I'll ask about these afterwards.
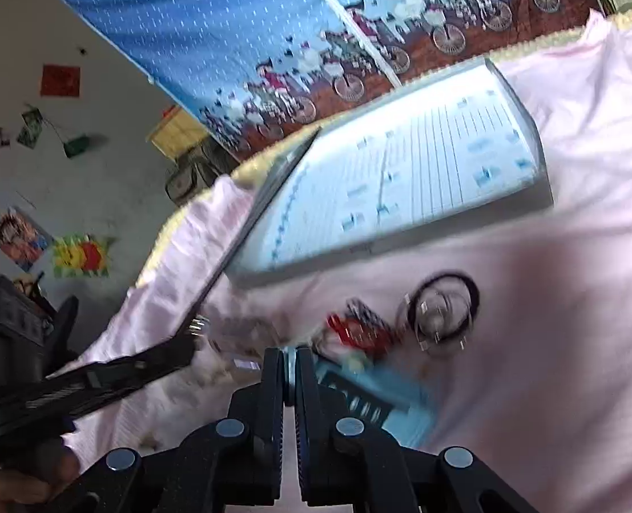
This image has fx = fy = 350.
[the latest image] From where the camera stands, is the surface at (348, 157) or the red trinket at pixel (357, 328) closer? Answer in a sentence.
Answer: The red trinket at pixel (357, 328) is closer.
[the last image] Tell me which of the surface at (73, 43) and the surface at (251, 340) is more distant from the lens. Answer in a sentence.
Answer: My answer is the surface at (73, 43).
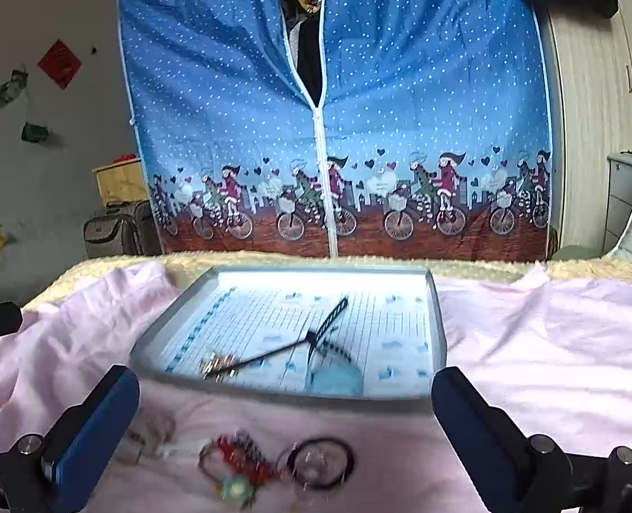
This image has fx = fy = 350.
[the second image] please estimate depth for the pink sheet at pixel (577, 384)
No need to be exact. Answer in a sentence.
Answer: I'd estimate 260 mm.
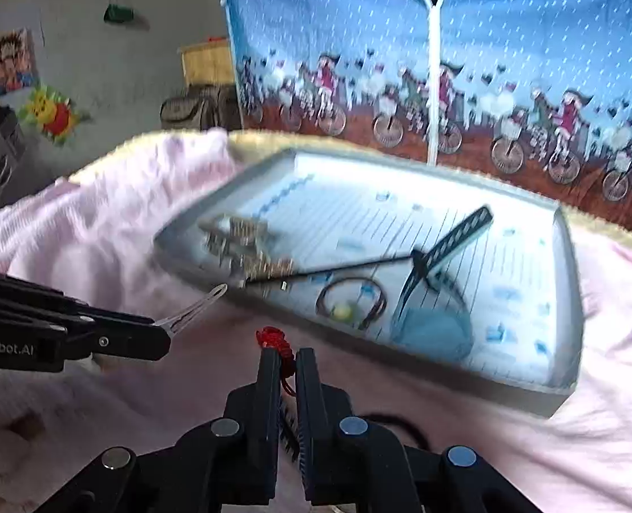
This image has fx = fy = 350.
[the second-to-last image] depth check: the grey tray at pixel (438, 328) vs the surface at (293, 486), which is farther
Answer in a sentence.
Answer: The grey tray at pixel (438, 328) sits farther back.
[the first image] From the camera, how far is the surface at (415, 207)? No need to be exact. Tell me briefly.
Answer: Roughly 316 mm.
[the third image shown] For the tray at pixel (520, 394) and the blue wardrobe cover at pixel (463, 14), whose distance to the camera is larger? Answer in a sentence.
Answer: The blue wardrobe cover sits farther back.
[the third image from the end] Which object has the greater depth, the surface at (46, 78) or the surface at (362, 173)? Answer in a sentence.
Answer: The surface at (46, 78) is deeper.
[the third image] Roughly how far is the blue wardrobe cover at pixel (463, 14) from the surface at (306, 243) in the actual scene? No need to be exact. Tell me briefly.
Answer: About 832 mm.
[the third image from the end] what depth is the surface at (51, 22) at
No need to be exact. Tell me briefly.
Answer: 1771 mm from the camera.
